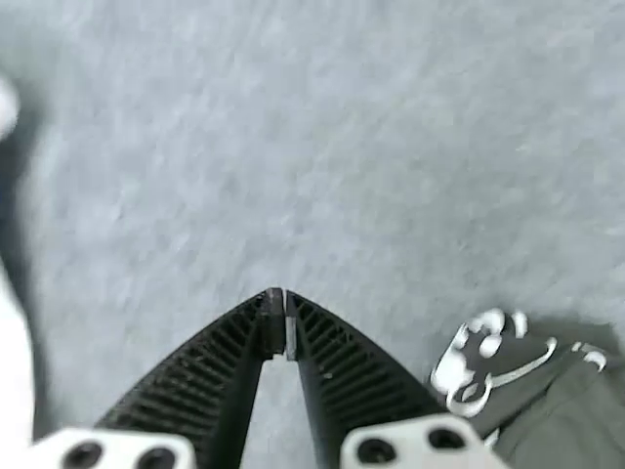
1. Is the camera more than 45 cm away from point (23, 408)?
No.
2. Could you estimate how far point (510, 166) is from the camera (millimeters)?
259
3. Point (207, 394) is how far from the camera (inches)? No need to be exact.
3
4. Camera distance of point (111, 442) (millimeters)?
73
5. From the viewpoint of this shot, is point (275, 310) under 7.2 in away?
Yes.
